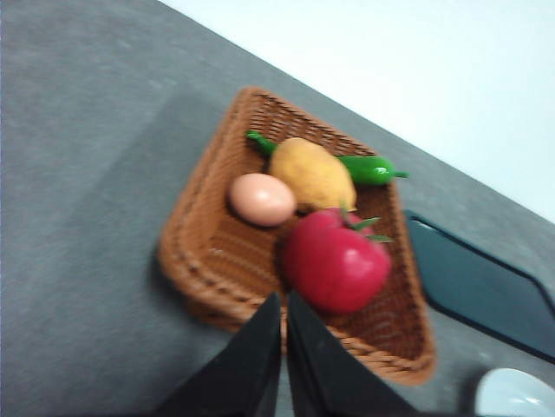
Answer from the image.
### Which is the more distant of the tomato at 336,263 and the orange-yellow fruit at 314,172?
orange-yellow fruit

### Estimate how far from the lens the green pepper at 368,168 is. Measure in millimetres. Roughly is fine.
418

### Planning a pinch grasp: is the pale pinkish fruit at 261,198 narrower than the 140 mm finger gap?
Yes.

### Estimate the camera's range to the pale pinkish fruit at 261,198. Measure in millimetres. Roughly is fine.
325

